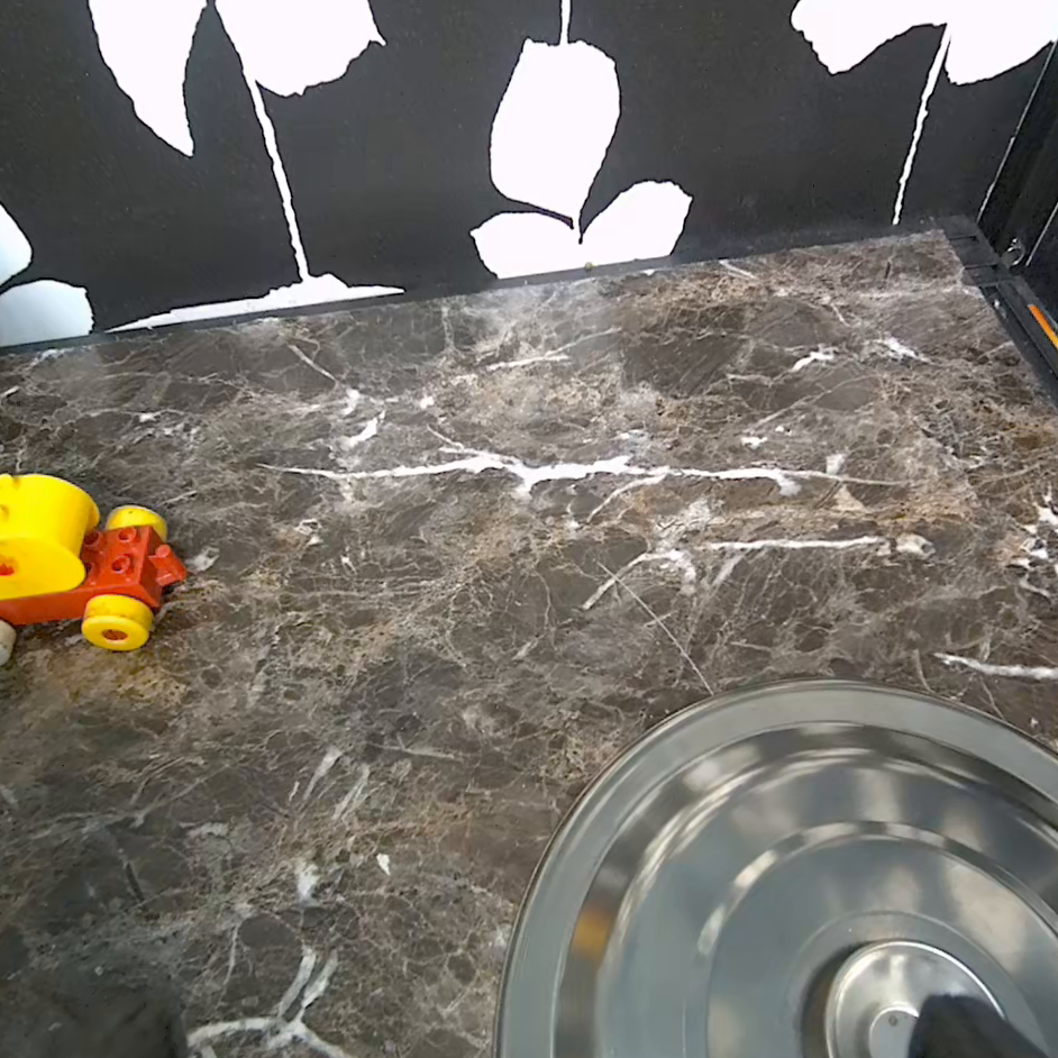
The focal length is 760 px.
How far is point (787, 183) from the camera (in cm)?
48.6
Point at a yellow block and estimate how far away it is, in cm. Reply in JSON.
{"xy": [3, 540], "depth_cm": 30.9}
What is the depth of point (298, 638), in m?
0.352
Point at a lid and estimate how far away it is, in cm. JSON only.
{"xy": [835, 854], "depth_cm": 27.4}
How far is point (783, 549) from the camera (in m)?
0.363
